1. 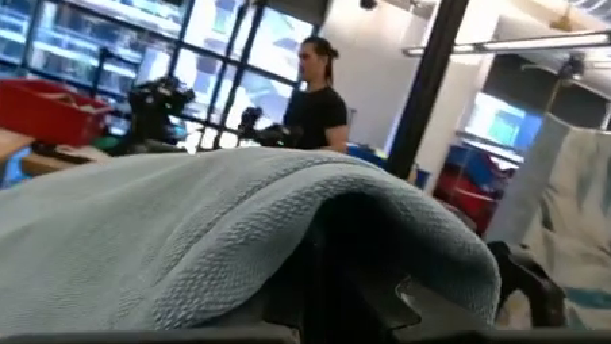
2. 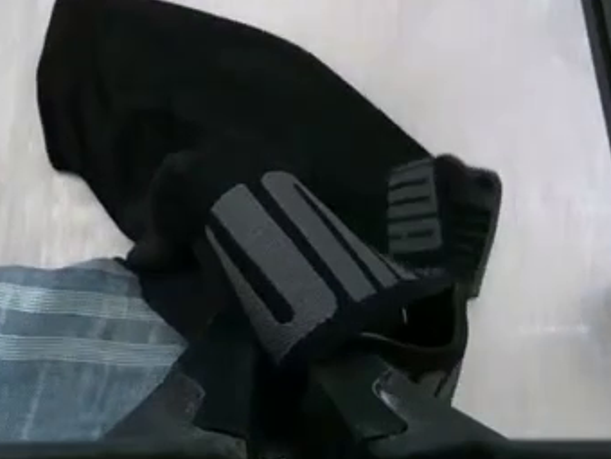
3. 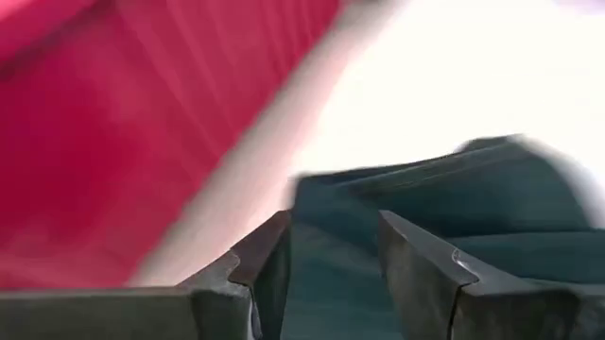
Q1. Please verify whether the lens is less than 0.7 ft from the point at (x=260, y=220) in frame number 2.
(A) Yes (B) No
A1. (A)

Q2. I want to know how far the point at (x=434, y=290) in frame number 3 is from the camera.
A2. 0.2 ft

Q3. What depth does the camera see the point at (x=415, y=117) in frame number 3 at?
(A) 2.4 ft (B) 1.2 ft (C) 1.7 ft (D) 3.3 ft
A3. (B)

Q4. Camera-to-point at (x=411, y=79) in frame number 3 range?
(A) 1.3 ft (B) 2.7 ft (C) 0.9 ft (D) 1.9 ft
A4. (A)

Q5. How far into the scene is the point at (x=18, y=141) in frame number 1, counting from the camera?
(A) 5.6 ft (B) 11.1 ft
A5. (A)

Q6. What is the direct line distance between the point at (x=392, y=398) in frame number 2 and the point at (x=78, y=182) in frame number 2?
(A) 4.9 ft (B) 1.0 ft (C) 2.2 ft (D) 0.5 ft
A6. (B)

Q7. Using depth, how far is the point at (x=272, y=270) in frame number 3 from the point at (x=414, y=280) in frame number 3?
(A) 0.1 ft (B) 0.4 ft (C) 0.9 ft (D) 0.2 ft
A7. (A)

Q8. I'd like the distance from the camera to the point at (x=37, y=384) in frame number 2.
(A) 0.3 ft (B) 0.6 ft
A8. (B)

